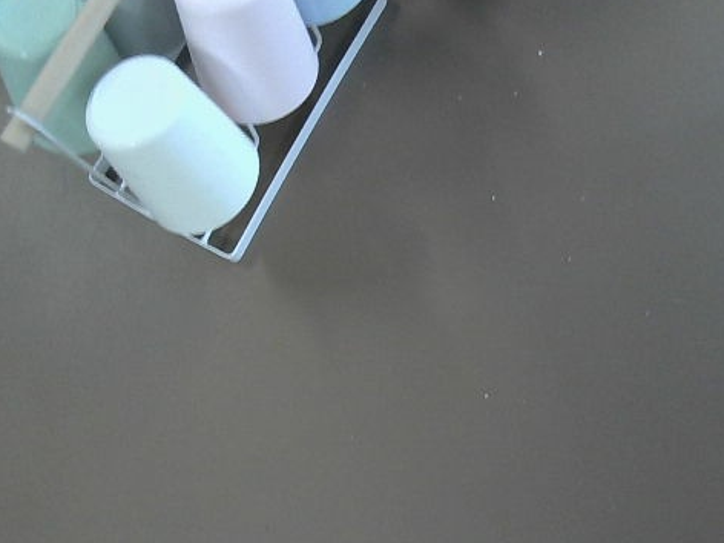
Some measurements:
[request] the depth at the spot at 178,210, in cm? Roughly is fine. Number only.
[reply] 41
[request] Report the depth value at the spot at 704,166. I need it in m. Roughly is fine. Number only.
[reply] 0.48
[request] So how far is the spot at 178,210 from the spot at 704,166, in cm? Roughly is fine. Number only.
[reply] 34
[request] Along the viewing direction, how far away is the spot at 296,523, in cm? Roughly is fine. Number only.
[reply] 47
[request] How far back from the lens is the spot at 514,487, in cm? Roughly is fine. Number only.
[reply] 45
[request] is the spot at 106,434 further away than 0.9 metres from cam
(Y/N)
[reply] N.
